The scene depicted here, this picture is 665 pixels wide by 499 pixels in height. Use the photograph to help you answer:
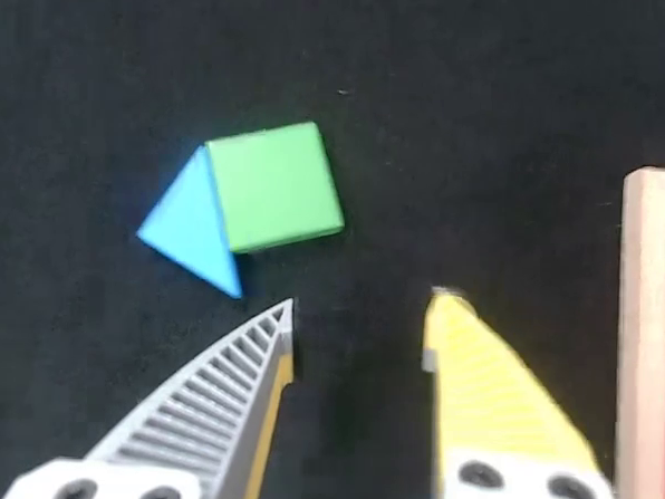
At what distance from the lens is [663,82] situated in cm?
17.9

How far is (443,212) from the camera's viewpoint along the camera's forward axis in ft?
0.544

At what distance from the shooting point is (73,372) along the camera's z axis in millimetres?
150

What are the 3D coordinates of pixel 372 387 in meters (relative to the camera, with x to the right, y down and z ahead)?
(0.012, 0.042, 0.156)

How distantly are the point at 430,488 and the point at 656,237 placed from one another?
106 mm

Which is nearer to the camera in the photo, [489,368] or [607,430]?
[489,368]

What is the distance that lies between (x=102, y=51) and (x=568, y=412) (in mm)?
187

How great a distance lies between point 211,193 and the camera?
0.500 ft

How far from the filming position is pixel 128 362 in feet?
0.496

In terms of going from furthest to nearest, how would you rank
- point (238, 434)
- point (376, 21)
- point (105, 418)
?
1. point (376, 21)
2. point (105, 418)
3. point (238, 434)

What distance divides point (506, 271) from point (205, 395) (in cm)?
10.7

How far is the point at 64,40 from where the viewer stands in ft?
0.538

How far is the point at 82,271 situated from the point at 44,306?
1.5 cm

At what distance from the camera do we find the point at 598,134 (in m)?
0.174

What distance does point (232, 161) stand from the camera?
15.4cm

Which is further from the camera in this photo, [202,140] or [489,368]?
[202,140]

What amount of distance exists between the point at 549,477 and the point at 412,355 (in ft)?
0.272

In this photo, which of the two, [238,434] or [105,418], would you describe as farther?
[105,418]

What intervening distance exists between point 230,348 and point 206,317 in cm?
4.9

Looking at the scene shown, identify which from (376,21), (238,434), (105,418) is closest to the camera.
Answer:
(238,434)

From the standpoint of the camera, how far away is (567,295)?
0.165 m

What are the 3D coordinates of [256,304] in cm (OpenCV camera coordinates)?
(-2.4, 1.7, 15.6)

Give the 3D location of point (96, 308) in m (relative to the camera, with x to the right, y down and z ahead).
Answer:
(-0.071, 0.018, 0.153)
